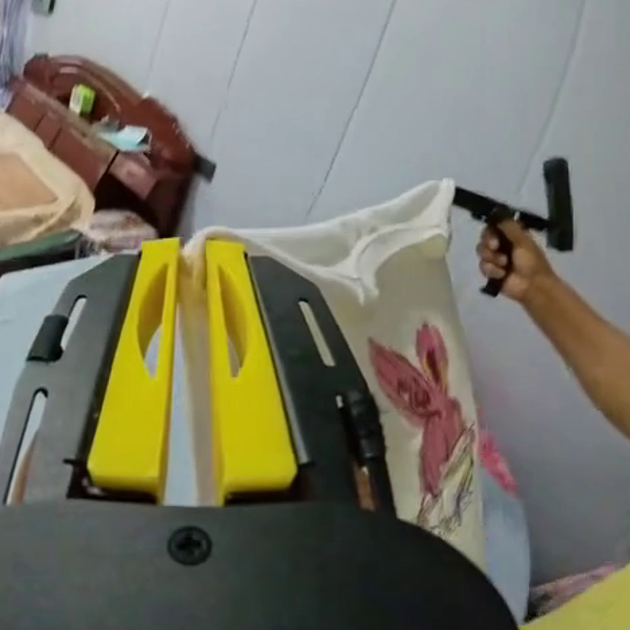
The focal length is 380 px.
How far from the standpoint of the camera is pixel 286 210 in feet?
5.273

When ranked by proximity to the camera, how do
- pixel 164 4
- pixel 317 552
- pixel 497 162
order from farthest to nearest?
pixel 164 4 > pixel 497 162 > pixel 317 552

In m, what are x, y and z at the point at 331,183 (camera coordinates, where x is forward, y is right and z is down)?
(1.470, 0.083, -0.514)

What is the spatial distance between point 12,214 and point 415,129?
1870 millimetres

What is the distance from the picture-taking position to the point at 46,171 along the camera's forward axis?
1.772 meters

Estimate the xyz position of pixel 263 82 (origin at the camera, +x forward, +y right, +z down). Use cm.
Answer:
(144.8, -17.7, -100.6)

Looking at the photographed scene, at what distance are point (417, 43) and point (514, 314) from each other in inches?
38.88

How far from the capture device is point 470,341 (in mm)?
1402

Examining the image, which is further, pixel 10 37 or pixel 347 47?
pixel 10 37

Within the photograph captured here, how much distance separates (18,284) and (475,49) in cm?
162.3

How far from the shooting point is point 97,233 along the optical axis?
5.099 ft

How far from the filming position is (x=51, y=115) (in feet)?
6.427

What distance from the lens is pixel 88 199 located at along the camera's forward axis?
1.719m

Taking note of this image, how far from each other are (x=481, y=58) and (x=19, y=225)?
2.125m

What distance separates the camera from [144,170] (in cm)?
165.0

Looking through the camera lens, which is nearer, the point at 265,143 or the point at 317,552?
the point at 317,552

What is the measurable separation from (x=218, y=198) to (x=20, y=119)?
6.869ft

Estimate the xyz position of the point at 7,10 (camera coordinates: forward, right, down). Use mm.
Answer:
(1961, -2754, -2928)

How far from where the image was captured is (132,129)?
1791 millimetres

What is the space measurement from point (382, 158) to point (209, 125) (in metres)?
0.896

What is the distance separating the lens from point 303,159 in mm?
1491

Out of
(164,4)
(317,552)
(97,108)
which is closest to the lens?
(317,552)

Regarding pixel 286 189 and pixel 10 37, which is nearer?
pixel 286 189
